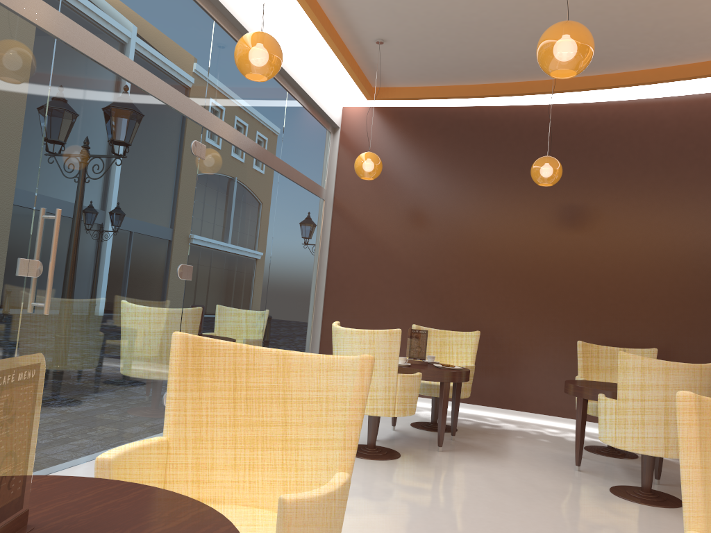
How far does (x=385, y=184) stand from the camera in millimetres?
8013

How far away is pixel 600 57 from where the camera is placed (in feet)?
21.3

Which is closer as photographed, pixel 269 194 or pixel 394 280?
pixel 269 194

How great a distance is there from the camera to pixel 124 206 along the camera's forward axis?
13.6 ft

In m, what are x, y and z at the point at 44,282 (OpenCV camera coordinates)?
(-1.77, 0.09, 3.49)

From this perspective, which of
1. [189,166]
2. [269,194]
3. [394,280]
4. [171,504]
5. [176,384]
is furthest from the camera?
[394,280]

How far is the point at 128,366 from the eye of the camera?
4.31 metres

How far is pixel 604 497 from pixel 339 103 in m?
5.72

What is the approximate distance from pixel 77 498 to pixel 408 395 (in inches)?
139

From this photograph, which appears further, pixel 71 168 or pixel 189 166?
pixel 189 166

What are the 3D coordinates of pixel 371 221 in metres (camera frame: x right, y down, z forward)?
(0.20, -0.59, 8.02)

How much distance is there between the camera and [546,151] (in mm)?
7417

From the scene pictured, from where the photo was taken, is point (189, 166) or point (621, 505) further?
point (189, 166)

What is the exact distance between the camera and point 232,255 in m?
5.69

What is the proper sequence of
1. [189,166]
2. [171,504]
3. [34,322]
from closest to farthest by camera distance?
1. [171,504]
2. [34,322]
3. [189,166]

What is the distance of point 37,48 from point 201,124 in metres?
1.72

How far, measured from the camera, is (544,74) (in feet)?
23.2

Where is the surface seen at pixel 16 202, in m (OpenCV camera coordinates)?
(-1.80, -0.34, 3.26)

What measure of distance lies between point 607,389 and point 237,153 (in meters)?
3.76

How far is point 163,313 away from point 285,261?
7.91ft

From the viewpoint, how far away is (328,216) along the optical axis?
815cm

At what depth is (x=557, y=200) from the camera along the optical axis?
731 centimetres

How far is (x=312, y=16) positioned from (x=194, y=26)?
56.7 inches
